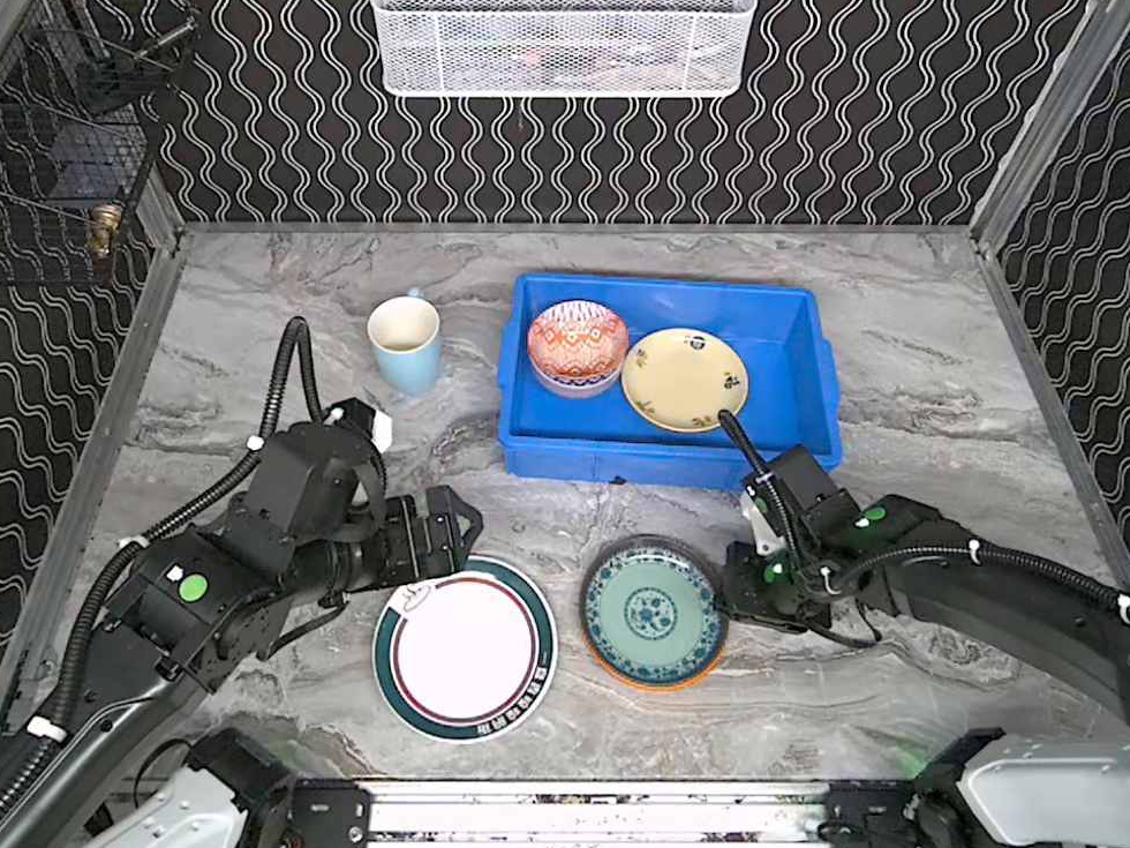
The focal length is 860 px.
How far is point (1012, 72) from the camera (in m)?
1.067
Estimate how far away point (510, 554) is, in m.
0.923
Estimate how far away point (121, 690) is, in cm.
46.3
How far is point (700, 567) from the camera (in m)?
0.894
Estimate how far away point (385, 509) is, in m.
0.647
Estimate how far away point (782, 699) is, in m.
0.837
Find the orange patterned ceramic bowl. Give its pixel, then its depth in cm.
(572, 342), 104.6 cm
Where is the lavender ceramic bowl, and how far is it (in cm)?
(563, 388), 97.8 cm
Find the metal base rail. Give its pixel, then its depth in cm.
(390, 838), 76.8 cm
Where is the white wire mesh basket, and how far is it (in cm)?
(587, 5), 60.4 cm
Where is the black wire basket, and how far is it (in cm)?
(42, 184), 95.6 cm
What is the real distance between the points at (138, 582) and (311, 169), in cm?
79.5
